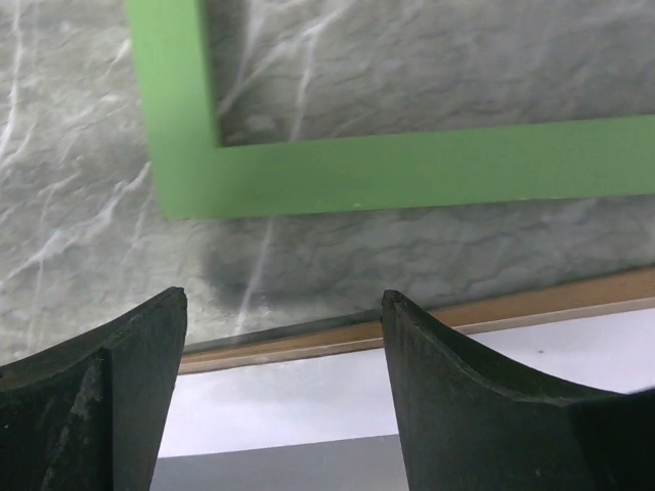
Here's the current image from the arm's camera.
pixel column 36, row 283/pixel column 22, row 436 farther from lens = pixel column 36, row 283
camera-to-pixel column 634, row 167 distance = 5.0 inches
nearer the camera, pixel column 370, row 457 or pixel column 407, row 236 = pixel column 407, row 236
lens-to-pixel column 471, row 407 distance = 2.8 inches
pixel column 505, row 429 range from camera = 2.4 inches
Euclidean pixel column 22, row 436–pixel column 370, row 457 = 5.7 inches
